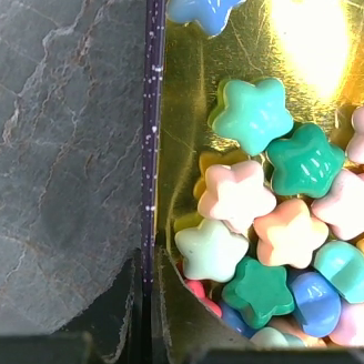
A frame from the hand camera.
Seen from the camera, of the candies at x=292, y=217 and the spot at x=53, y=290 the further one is the spot at x=53, y=290.
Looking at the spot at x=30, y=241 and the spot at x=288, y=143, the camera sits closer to the spot at x=288, y=143.
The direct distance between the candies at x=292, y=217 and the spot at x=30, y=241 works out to 0.096 meters.
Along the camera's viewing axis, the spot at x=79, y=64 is 0.154 meters out.
